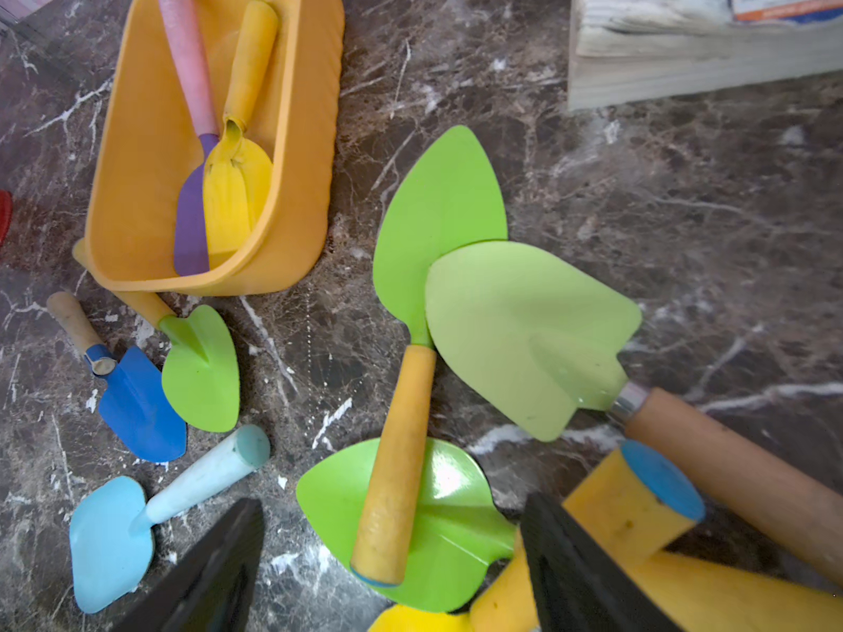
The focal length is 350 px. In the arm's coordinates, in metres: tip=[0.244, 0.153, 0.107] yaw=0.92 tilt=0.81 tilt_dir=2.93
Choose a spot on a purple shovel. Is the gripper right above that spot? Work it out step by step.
Purple shovel: pixel (192, 73)
Spot straight below the gripper: (462, 471)
Error right in the picture ≈ -0.177 m
Error up in the picture ≈ 0.255 m
Picture right, in the arm's axes = (cos(yaw), sin(yaw)) = (cos(0.92), sin(0.92)) = (0.606, 0.796)
Picture up, in the arm's axes = (-sin(yaw), cos(yaw)) = (-0.796, 0.606)
Move = error right × picture right + error up × picture up = -0.177 × (0.606, 0.796) + 0.255 × (-0.796, 0.606) = (-0.310, 0.014) m
New position = tip + move = (0.244, 0.153) + (-0.310, 0.014) = (-0.066, 0.167) m
Distance to move = √((-0.310)² + 0.014²) = 0.310 m
Lined up (within 0.02 m)? 0.310 ≥ 0.02, so no
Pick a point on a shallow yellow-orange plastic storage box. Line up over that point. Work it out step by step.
Shallow yellow-orange plastic storage box: pixel (149, 154)
Spot straight below the gripper: (462, 471)
Error right in the picture ≈ -0.216 m
Error up in the picture ≈ 0.203 m
Picture right, in the arm's axes = (cos(yaw), sin(yaw)) = (cos(0.92), sin(0.92)) = (0.606, 0.796)
Picture up, in the arm's axes = (-sin(yaw), cos(yaw)) = (-0.796, 0.606)
Move = error right × picture right + error up × picture up = -0.216 × (0.606, 0.796) + 0.203 × (-0.796, 0.606) = (-0.292, -0.049) m
New position = tip + move = (0.244, 0.153) + (-0.292, -0.049) = (-0.048, 0.104) m
Distance to move = √((-0.292)² + (-0.049)²) = 0.296 m
Lined up before moving (within 0.02 m)? 0.296 ≥ 0.02, so no
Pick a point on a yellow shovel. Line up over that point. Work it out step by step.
Yellow shovel: pixel (237, 165)
Spot straight below the gripper: (462, 471)
Error right in the picture ≈ -0.134 m
Error up in the picture ≈ 0.177 m
Picture right, in the arm's axes = (cos(yaw), sin(yaw)) = (cos(0.92), sin(0.92)) = (0.606, 0.796)
Picture up, in the arm's axes = (-sin(yaw), cos(yaw)) = (-0.796, 0.606)
Move = error right × picture right + error up × picture up = -0.134 × (0.606, 0.796) + 0.177 × (-0.796, 0.606) = (-0.222, 0.001) m
New position = tip + move = (0.244, 0.153) + (-0.222, 0.001) = (0.022, 0.154) m
Distance to move = √((-0.222)² + 0.001²) = 0.222 m
Lined up before moving (within 0.02 m)? 0.222 ≥ 0.02, so no
